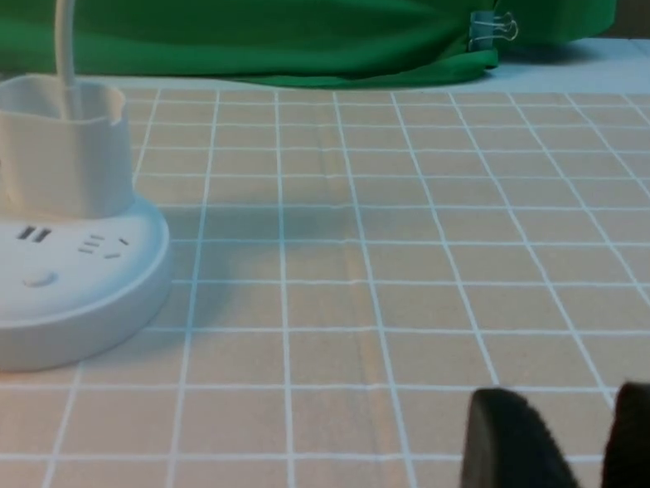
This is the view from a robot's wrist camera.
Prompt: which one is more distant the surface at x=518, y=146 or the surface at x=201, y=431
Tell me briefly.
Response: Looks like the surface at x=518, y=146.

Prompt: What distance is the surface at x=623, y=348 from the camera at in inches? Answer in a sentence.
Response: I'd say 14.9 inches.

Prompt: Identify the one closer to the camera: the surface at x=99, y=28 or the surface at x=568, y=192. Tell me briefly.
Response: the surface at x=568, y=192

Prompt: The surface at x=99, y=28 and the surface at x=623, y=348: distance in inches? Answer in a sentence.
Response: They're about 18.4 inches apart.

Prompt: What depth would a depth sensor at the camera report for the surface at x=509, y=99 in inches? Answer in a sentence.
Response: It's about 24.7 inches away.

